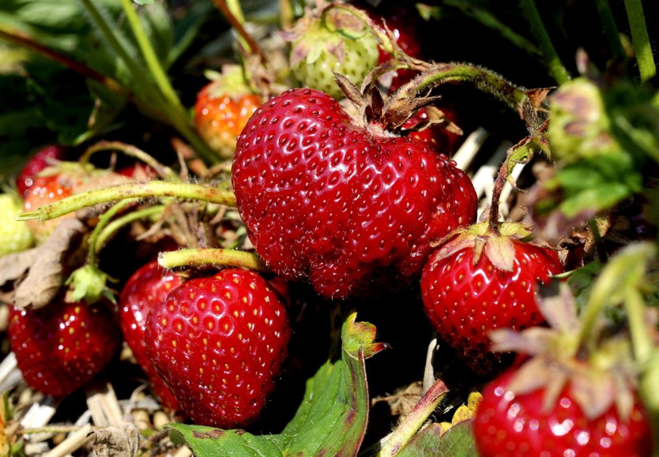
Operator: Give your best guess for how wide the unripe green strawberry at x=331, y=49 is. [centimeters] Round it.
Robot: 2 cm
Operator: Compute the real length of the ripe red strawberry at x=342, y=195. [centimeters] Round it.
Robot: 5 cm
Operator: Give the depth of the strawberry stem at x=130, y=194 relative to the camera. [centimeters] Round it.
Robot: 23 cm
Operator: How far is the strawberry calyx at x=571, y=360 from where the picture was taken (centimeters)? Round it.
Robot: 16 cm
